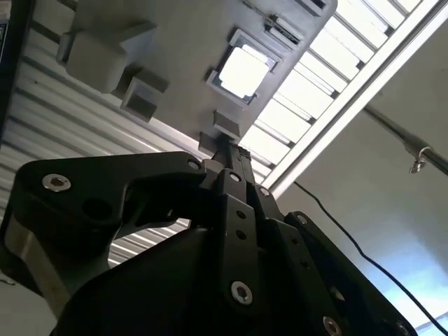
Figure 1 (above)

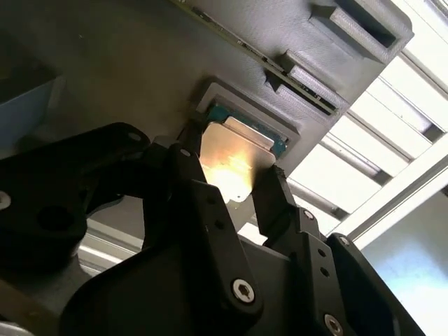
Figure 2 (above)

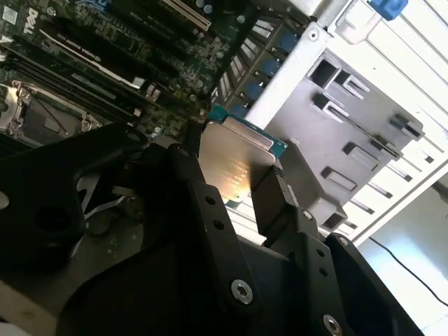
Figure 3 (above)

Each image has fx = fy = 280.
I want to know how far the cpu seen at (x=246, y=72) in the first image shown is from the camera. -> 11.4 inches
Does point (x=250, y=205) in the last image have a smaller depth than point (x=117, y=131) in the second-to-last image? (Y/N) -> N
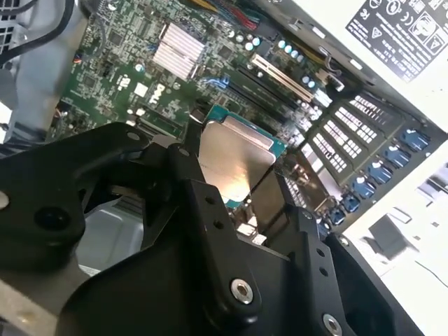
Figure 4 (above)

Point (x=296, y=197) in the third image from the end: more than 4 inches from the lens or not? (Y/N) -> Y
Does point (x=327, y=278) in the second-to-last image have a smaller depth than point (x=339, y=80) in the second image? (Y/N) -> Y
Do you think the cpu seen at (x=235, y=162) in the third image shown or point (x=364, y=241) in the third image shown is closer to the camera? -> the cpu seen at (x=235, y=162) in the third image shown
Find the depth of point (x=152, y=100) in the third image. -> 10.5 inches
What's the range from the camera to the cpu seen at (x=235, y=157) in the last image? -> 5.8 inches
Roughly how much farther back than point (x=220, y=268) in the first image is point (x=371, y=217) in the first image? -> 58.4 inches
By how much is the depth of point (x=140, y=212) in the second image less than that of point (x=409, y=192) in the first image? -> 49.3 inches
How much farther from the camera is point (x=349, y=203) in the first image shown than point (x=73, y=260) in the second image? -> 56.2 inches
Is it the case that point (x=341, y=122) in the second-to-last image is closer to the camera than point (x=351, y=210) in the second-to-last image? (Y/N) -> Y
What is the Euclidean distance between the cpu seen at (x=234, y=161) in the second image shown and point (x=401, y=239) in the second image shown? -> 8.6 inches
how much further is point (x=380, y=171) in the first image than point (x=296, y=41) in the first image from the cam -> 43.9 inches
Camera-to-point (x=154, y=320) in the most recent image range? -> 2.2 inches
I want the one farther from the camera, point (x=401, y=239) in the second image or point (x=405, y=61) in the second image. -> point (x=401, y=239) in the second image
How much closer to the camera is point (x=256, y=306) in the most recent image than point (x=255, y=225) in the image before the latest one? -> 16.2 inches
